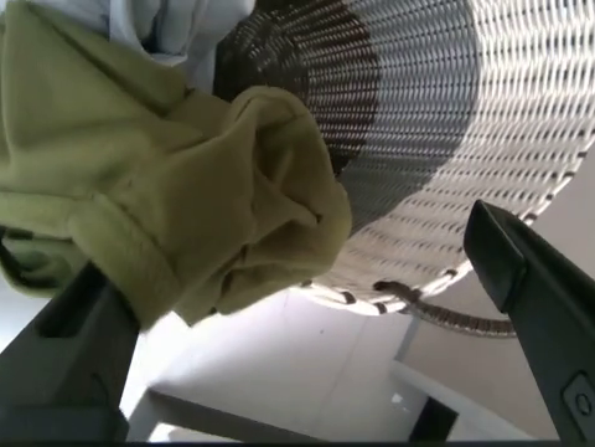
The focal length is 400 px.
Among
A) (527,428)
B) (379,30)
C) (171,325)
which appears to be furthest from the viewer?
(527,428)

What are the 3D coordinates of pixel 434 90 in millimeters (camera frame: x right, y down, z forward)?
(185, -181, 546)

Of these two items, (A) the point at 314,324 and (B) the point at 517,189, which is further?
(A) the point at 314,324

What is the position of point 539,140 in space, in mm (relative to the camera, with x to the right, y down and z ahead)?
(263, -89, 437)

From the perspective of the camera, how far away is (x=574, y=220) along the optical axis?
85.6 cm

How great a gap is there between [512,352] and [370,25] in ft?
2.307

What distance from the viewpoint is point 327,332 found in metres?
0.872

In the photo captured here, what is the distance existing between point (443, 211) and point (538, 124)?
0.547 feet

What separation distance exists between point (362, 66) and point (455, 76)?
0.141m

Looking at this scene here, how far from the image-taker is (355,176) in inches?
22.09

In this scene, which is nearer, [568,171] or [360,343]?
[568,171]

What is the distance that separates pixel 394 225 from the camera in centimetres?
41.2

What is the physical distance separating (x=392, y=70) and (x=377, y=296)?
16.41 inches

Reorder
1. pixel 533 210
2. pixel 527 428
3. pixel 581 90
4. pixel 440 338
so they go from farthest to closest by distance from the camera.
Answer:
pixel 440 338 > pixel 527 428 > pixel 581 90 > pixel 533 210

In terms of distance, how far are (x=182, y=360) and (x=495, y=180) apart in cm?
56.4

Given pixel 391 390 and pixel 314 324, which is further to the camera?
pixel 391 390

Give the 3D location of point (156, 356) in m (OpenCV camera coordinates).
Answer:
(-0.236, 0.223, 0.663)

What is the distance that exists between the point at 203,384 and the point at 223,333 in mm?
99

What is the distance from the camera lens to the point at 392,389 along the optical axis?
1.027m

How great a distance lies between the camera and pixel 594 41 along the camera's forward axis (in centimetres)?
41.7

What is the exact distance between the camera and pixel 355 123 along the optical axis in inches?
24.56

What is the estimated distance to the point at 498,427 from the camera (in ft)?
2.665

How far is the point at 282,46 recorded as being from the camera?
620 millimetres
